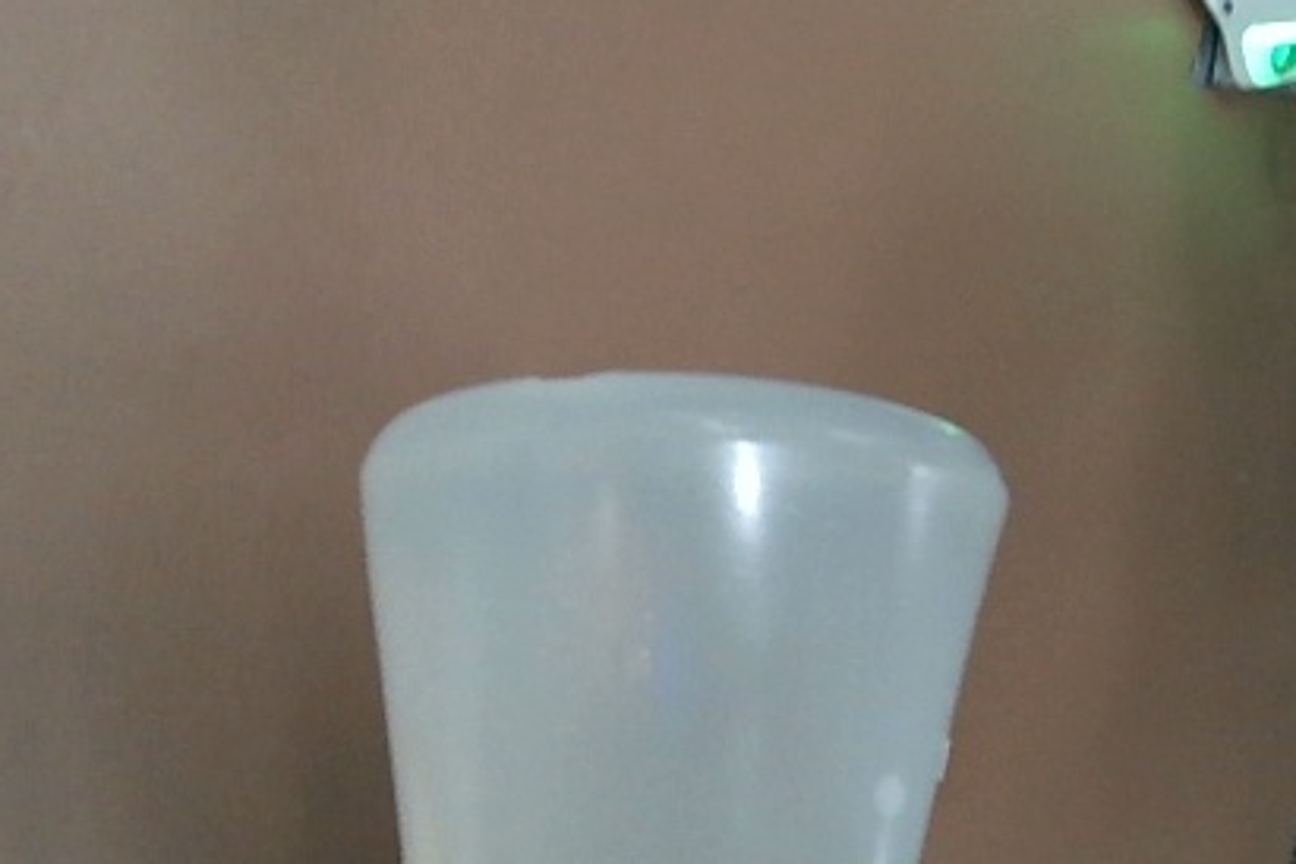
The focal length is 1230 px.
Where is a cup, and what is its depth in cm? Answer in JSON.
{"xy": [679, 597], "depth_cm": 10.7}
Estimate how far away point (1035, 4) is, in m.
0.514
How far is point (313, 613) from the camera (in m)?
0.402
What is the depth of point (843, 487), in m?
0.109
